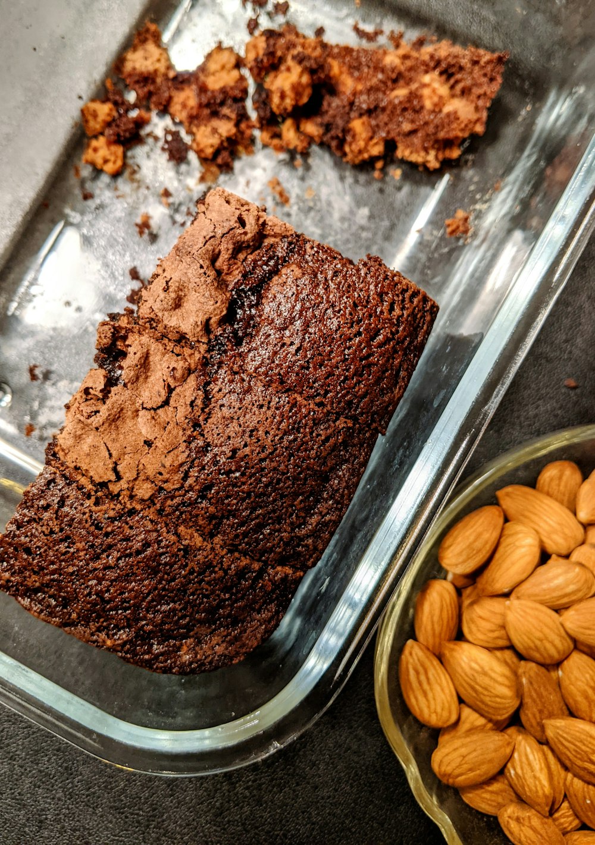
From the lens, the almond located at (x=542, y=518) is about nineteen centimetres away.
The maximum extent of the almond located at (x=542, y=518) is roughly two centimetres.
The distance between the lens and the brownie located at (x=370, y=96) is twenty-one centimetres.
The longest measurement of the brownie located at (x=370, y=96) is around six centimetres.
